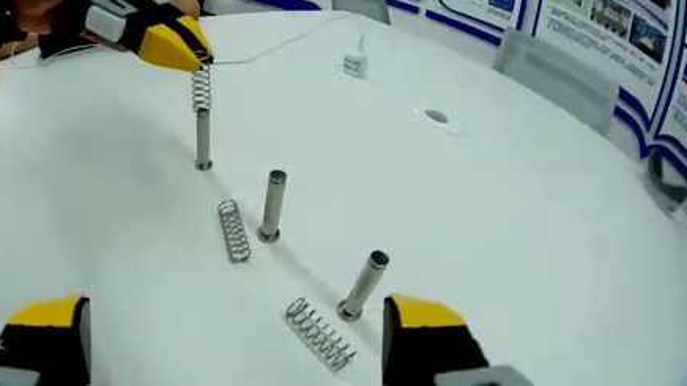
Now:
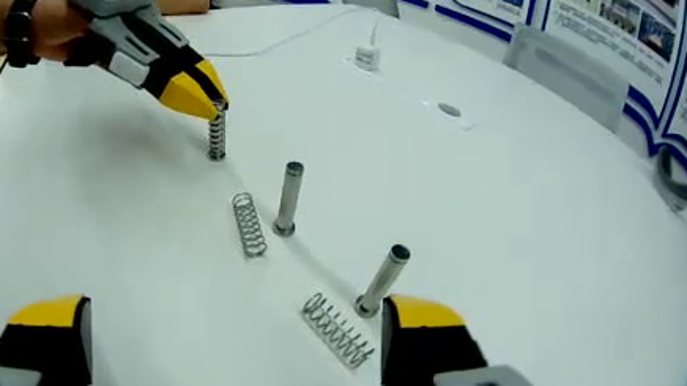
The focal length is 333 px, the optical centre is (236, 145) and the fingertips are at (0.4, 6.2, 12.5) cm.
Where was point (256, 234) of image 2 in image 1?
[241, 240]
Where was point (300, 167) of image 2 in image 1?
[283, 176]
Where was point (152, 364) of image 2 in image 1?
[144, 365]
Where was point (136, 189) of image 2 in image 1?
[125, 193]
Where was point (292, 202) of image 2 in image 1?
[276, 209]
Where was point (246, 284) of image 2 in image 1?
[232, 289]
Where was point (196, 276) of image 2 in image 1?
[184, 280]
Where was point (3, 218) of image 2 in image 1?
out of view
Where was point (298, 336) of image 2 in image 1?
[284, 339]
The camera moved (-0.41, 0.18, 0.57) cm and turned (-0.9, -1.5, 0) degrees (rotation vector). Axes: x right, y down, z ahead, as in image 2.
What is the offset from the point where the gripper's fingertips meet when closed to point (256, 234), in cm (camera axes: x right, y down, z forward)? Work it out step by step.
In image 1: (241, 240)
Lens distortion: small
Corrected for the turn = (241, 240) rotated by (0.9, 1.5, 0) degrees = (250, 234)
Disparity in x = 250 - 256 = -6 px, too small to triangulate
Depth ≈ 22.9 cm
Right of the camera ≈ 1.4 cm
Down from the camera ≈ 6.3 cm
Offset = (right, down, depth) - fingertips = (1.4, 6.3, 22.9) - (0.4, 6.2, 12.5) = (1.0, 0.1, 10.4) cm
Between the fingers? no
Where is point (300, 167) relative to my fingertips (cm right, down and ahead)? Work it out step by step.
In image 1: (283, 176)
Lens distortion: small
Corrected for the turn = (283, 176) rotated by (0.9, 1.5, 0) degrees = (292, 171)
Disparity in x = 292 - 300 = -8 px, too small to triangulate
Depth ≈ 20.5 cm
Right of the camera = (x - centre x) × depth / focal length = (300 - 236) × 20.5 / 333 = 3.9 cm
Down from the camera = (y - centre y) × depth / focal length = (167 - 145) × 20.5 / 333 = 1.4 cm
Offset = (right, down, depth) - fingertips = (3.9, 1.4, 20.5) - (0.4, 6.2, 12.5) = (3.5, -4.8, 8.0) cm
Between the fingers? no
